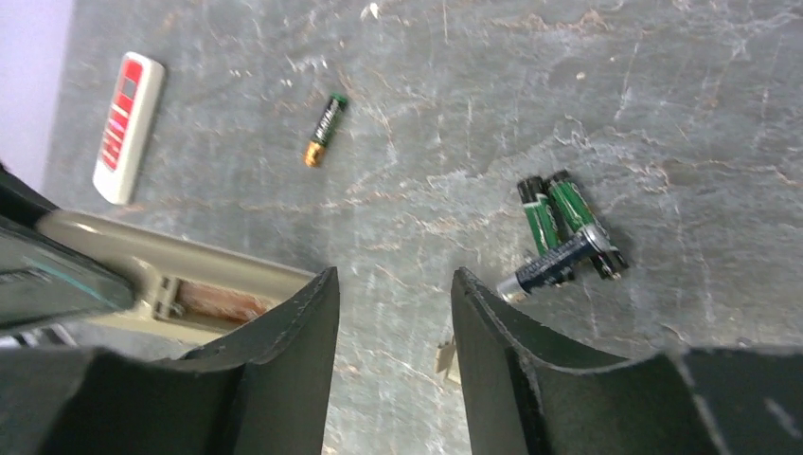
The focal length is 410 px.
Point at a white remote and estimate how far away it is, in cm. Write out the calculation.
Pixel: (128, 128)
Edges: (108, 201), (147, 57)
Apparent size = √((147 − 108)² + (201 − 57)²) = 149 px
Actual size ≈ 13.4 cm
Distance = focal length × actual size / apparent size = 410 × 13.4 / 149 = 36.9 cm
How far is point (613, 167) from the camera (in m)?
0.15
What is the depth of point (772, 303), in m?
0.12
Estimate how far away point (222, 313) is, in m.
0.20
